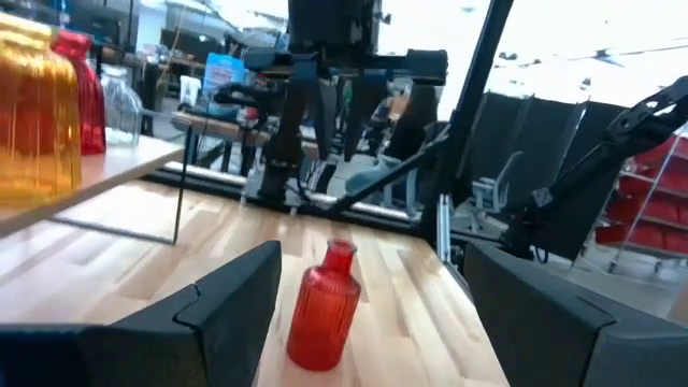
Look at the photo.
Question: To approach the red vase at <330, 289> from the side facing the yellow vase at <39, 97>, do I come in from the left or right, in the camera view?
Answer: left

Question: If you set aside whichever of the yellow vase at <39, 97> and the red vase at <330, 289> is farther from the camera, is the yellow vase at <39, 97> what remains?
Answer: yes

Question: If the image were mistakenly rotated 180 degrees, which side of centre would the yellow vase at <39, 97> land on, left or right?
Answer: right

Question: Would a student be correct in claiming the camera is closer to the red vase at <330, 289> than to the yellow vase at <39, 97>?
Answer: no

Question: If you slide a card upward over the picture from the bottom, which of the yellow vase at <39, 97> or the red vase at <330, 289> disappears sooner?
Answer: the red vase

